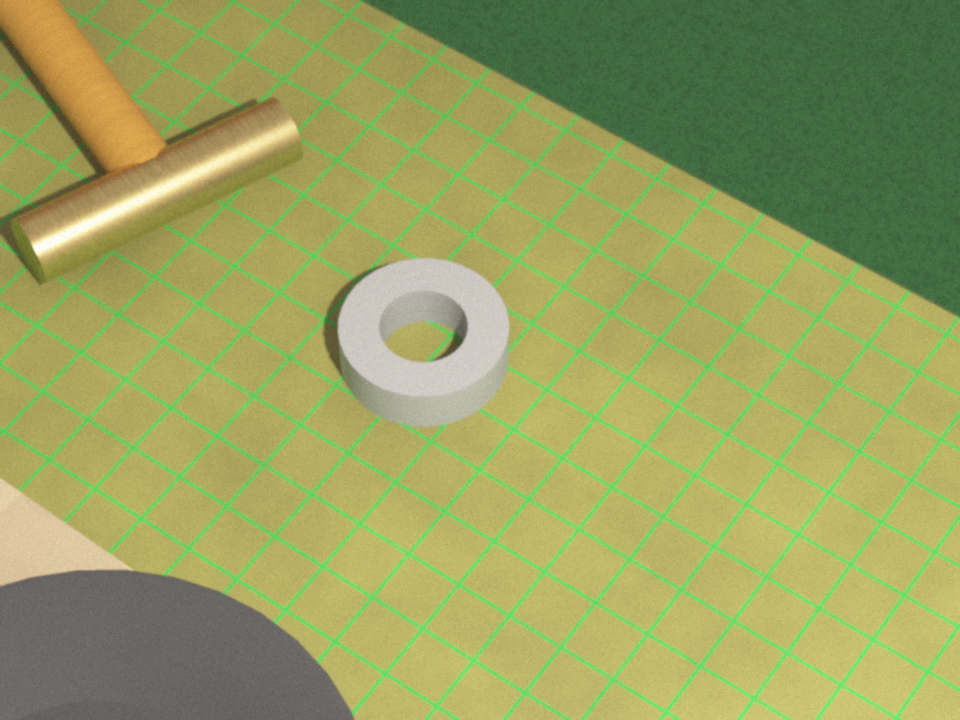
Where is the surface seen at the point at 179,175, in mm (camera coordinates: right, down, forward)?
(-112, -69, 949)

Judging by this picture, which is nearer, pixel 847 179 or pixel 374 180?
pixel 374 180

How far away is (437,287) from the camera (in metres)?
0.926

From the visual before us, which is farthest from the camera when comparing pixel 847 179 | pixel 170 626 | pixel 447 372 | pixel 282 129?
pixel 847 179

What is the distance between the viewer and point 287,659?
0.837m

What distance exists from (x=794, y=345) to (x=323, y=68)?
223 millimetres

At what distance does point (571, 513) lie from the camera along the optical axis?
0.893m

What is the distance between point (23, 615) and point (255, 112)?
22.3 centimetres

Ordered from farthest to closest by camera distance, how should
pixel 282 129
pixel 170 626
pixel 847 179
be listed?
pixel 847 179
pixel 282 129
pixel 170 626

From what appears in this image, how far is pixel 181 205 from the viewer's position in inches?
37.51

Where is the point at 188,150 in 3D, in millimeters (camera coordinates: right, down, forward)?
(-109, -78, 954)

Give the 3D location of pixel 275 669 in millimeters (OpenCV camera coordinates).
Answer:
(-67, 102, 837)

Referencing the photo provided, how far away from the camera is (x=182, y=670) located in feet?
2.772

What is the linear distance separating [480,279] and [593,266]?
0.051 m

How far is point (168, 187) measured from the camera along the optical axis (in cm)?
94.8

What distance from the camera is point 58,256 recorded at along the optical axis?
3.066ft

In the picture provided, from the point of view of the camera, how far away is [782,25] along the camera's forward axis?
185.6 centimetres

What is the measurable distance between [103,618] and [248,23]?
0.936 feet

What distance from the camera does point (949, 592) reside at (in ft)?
2.871

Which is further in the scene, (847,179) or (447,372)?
(847,179)

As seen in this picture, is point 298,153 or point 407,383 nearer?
point 407,383

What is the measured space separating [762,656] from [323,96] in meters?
0.295

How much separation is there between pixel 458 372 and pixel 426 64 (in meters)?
0.165
